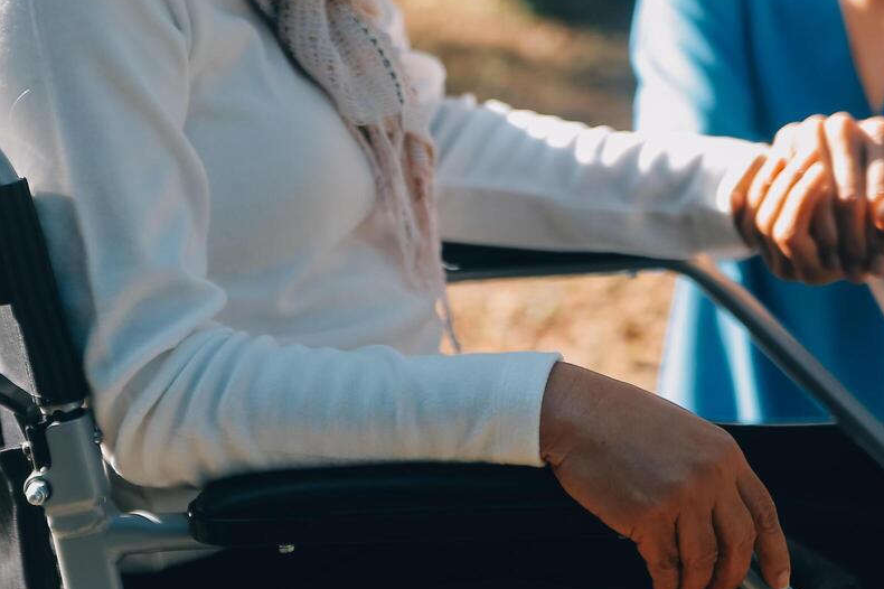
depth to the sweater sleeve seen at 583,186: 155.8 cm
